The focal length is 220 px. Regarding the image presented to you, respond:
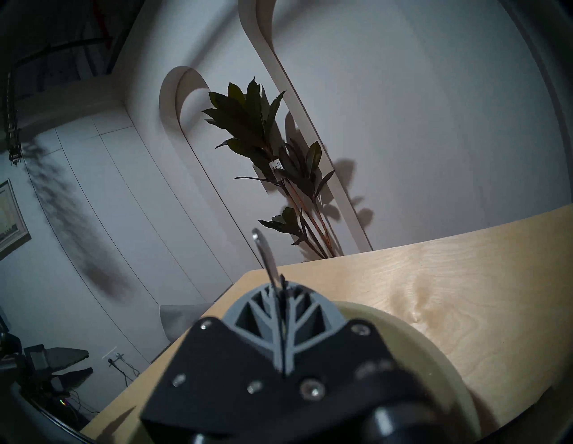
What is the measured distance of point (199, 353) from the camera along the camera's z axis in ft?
0.216

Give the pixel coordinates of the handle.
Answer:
(263, 251)

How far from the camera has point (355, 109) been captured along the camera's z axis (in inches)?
50.27

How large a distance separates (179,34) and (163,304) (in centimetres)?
239.6

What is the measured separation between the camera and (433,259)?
0.911 ft

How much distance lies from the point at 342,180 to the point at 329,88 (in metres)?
0.608

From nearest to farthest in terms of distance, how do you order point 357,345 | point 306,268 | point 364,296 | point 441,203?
point 357,345 < point 364,296 < point 306,268 < point 441,203

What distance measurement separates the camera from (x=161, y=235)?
2208mm

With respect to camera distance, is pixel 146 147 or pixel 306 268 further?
pixel 146 147

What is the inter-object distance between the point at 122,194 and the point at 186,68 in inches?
52.66

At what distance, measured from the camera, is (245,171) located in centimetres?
196.7

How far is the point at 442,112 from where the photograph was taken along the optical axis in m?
1.028

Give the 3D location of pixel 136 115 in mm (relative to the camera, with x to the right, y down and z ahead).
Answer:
(-1612, -1172, 2155)

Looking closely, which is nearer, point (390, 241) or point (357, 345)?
point (357, 345)

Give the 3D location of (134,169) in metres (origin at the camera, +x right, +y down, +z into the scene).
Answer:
(-1.575, -0.553, 2.140)

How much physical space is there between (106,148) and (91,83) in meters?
0.842

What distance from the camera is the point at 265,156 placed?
1.295 m

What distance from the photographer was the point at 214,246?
2504 millimetres
